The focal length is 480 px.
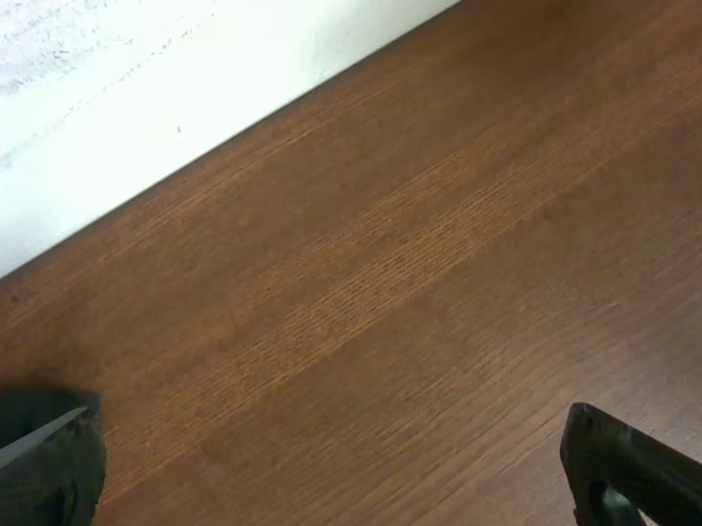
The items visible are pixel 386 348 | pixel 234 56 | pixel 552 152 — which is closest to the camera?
pixel 234 56

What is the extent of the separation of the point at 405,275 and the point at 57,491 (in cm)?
22.4

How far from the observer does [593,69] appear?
316mm

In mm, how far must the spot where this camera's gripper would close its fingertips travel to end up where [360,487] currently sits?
185

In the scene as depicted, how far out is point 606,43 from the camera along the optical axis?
32.1 cm

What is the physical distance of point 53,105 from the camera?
0.203 meters

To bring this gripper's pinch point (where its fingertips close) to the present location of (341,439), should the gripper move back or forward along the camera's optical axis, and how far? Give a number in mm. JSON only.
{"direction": "forward", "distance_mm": 168}

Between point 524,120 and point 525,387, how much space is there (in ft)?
0.548

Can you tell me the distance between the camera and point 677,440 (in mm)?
263

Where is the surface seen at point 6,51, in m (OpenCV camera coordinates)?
(-0.129, -0.079, 0.172)

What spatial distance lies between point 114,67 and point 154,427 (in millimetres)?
189

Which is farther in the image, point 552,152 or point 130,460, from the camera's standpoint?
point 552,152

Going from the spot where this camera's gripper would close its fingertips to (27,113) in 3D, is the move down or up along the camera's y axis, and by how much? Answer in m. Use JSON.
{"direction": "up", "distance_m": 0.099}

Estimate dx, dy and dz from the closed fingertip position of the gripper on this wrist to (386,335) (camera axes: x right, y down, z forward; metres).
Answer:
(0.024, 0.008, 0.181)

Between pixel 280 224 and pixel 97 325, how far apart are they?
0.408 feet

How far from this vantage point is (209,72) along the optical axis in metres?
0.244

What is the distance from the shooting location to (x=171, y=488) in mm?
257

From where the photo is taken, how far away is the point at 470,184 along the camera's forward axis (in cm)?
29.8

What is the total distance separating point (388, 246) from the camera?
0.289 m

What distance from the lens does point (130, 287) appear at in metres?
0.282

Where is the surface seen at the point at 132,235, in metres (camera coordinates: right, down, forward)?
(-0.136, -0.017, 0.290)

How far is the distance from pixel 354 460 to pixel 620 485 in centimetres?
20.1

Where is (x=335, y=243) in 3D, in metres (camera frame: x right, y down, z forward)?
(-0.010, -0.012, 0.289)

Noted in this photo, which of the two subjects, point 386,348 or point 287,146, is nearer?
point 386,348

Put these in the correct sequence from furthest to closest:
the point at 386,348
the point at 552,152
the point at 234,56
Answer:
the point at 552,152 → the point at 386,348 → the point at 234,56
